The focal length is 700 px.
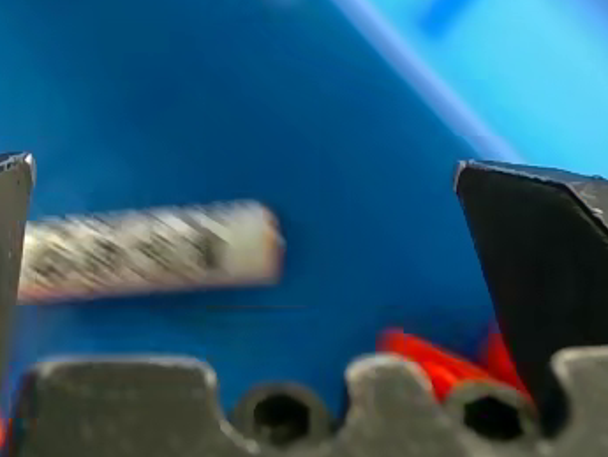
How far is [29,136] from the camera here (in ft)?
0.417

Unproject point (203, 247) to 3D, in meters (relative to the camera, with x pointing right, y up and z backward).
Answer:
(-0.018, -0.003, -0.122)

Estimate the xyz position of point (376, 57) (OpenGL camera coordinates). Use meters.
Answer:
(0.014, 0.034, -0.137)

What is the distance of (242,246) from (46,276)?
0.035 meters

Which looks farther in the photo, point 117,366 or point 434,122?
point 434,122

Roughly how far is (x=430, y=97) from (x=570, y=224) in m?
0.063

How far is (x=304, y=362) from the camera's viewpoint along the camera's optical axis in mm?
129

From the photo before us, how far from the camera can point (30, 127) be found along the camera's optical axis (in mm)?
127

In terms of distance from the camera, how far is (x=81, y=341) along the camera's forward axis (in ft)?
0.411

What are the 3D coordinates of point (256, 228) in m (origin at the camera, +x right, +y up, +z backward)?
(-0.009, 0.000, -0.124)

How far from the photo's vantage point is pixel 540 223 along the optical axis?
8.5 cm

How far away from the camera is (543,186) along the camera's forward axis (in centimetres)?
8.4

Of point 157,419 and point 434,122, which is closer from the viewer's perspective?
point 157,419

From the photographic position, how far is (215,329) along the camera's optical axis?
128 millimetres

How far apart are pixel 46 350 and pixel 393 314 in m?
0.064

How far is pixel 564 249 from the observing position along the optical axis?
0.081 metres

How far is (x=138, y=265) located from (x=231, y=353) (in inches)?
0.93

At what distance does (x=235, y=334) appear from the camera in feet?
0.422

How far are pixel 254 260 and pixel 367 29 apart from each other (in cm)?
5.2
